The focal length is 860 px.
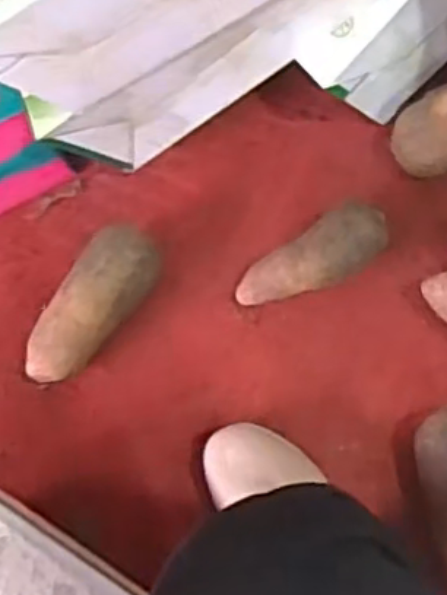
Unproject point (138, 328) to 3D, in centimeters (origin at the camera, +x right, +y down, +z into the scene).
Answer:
(-8.2, 2.8, 88.6)

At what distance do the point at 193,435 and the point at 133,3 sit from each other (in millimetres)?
400

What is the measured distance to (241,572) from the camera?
0.362 metres

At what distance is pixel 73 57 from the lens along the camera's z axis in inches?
27.43

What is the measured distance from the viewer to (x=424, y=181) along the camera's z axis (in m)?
0.880

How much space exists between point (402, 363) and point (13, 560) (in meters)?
0.360

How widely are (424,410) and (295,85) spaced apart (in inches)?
15.06

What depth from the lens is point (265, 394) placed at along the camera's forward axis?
0.827 meters

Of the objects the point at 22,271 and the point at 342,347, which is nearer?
the point at 342,347

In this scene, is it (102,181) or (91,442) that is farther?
(102,181)

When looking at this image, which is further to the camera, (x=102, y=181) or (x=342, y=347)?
(x=102, y=181)

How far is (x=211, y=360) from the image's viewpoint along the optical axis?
852 millimetres

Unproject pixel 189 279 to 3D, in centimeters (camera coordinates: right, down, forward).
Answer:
(-3.3, -2.0, 88.6)

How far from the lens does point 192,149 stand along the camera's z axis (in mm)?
932

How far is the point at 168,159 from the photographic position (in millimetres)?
936

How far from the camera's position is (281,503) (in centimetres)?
36.7

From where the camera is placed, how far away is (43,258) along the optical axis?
933 mm

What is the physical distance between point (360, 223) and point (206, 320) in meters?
0.182

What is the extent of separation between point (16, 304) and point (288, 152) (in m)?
0.315

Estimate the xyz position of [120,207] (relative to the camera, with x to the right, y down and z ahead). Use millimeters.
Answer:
(-107, -96, 923)

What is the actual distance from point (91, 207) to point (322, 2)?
331 millimetres
